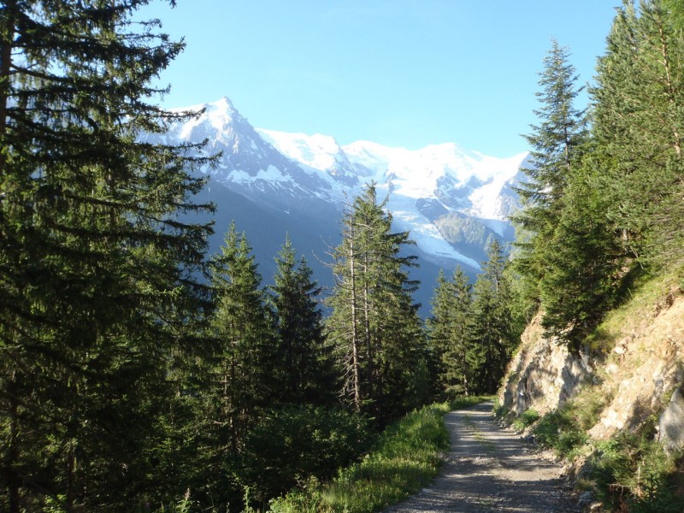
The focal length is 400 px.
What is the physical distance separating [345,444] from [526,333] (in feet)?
52.8

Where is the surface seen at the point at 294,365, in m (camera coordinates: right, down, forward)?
(-3.41, 7.83, 29.09)

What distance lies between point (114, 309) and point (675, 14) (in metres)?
18.8

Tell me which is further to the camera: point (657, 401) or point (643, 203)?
point (643, 203)

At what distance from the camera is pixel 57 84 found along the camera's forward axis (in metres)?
7.16

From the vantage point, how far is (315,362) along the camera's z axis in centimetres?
2962

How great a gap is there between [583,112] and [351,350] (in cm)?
2012

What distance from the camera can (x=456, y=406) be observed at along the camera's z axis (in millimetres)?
30625

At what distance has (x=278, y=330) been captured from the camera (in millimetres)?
29078

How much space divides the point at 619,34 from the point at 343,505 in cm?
2039

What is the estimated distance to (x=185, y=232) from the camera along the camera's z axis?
11.6 meters

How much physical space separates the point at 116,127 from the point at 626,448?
40.9ft

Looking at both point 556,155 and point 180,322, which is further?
point 556,155

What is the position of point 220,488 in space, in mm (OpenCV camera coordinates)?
(-4382, 8348, 14562)

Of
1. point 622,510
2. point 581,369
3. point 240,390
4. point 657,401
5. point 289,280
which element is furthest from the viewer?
point 289,280

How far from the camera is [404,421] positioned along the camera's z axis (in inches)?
779

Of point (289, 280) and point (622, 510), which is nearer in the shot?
point (622, 510)

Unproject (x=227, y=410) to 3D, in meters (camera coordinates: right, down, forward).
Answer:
(-6.54, 8.77, 23.02)

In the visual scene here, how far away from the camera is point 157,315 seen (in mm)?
10844

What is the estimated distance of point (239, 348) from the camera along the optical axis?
76.7ft

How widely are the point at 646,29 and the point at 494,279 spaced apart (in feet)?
141

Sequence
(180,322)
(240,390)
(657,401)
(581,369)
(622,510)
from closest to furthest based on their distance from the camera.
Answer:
(622,510) < (657,401) < (180,322) < (581,369) < (240,390)

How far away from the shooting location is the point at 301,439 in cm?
1419
